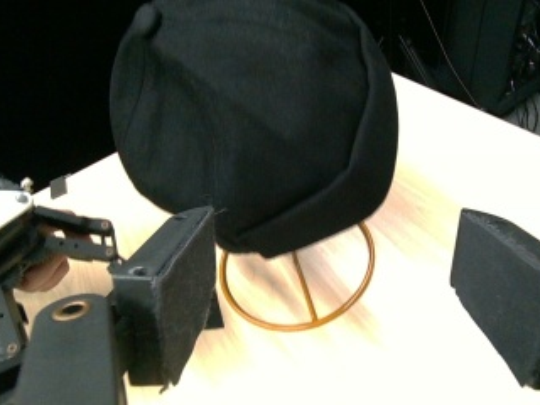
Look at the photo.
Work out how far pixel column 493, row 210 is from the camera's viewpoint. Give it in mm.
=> The range from the camera to pixel column 493, row 210 is 354 millimetres.
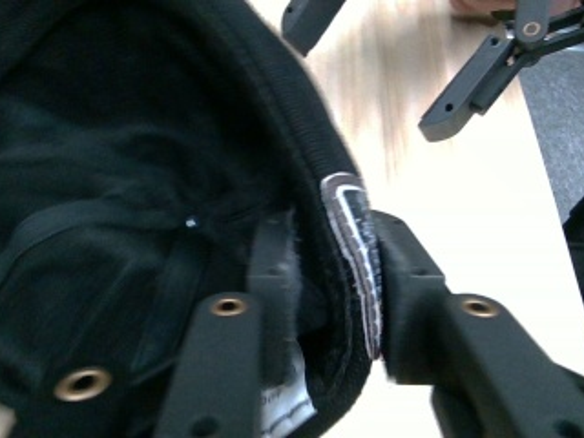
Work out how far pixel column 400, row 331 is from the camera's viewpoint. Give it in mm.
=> The range from the camera to pixel column 400, row 331 is 77 millimetres.
